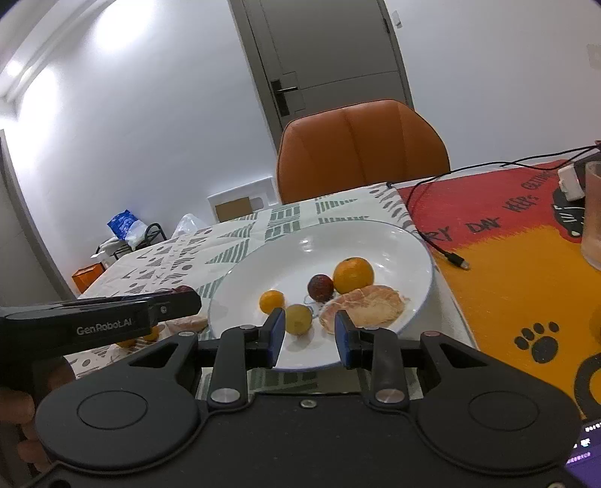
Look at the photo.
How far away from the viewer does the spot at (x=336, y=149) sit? about 73.9 centimetres
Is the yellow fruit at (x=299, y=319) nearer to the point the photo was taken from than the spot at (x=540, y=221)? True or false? true
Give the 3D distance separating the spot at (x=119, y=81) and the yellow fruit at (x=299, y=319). about 211.0 centimetres
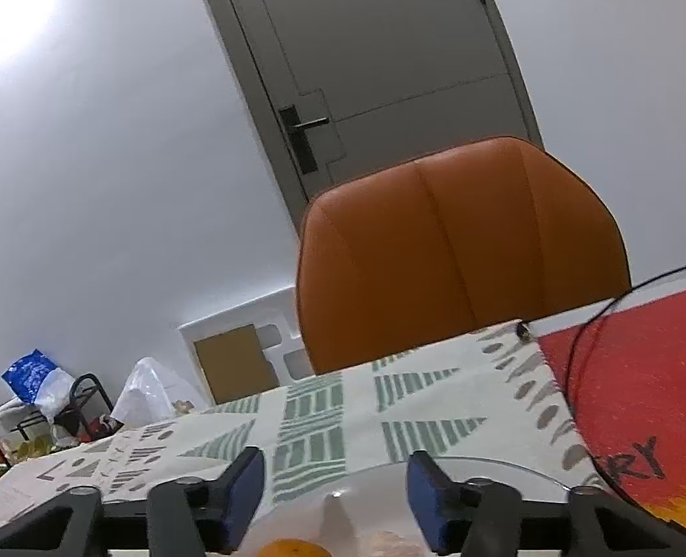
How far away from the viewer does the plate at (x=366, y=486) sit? about 24.6 centimetres
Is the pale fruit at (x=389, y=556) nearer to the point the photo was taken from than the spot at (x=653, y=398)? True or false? true
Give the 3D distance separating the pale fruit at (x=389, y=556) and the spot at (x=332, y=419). about 17.7 centimetres
